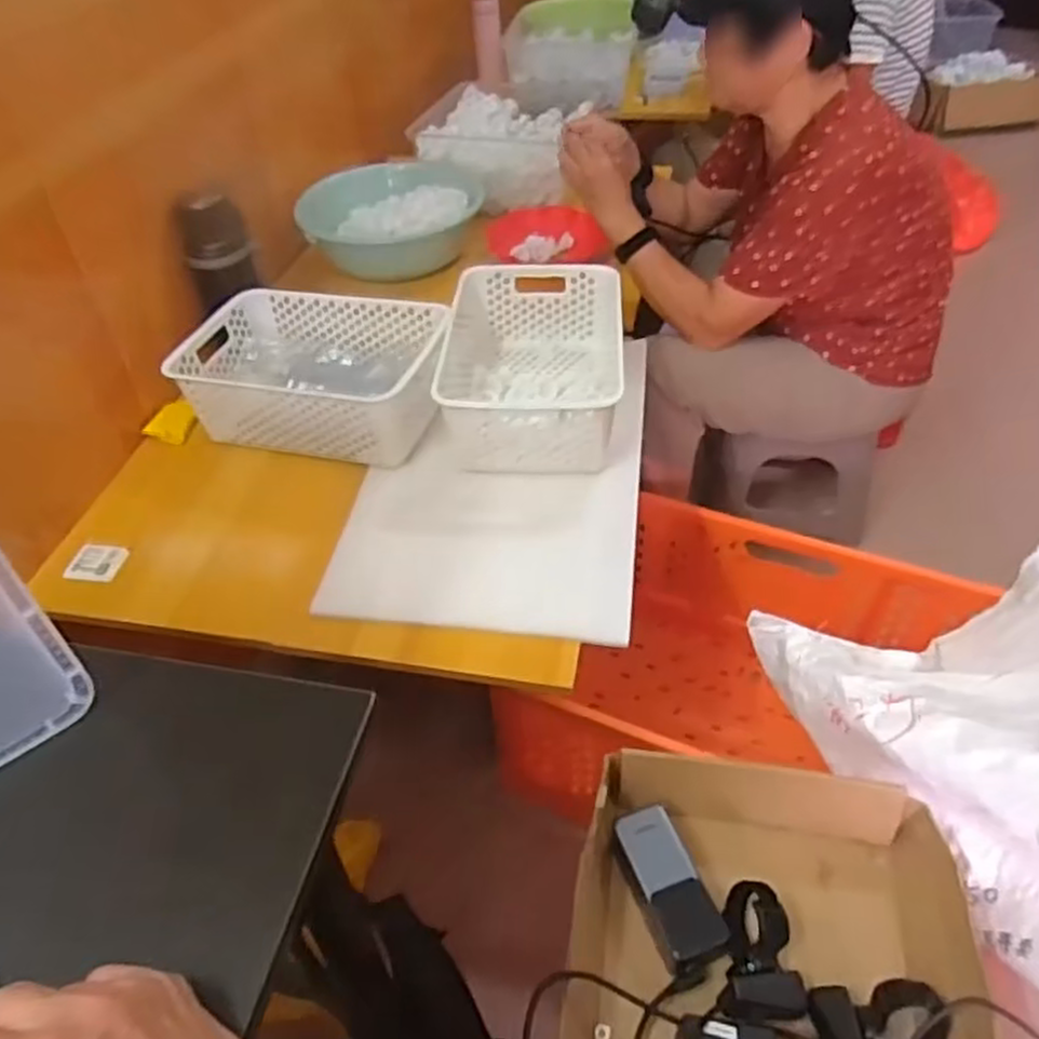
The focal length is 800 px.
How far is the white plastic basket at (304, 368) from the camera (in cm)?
99.9
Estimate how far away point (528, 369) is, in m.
0.928
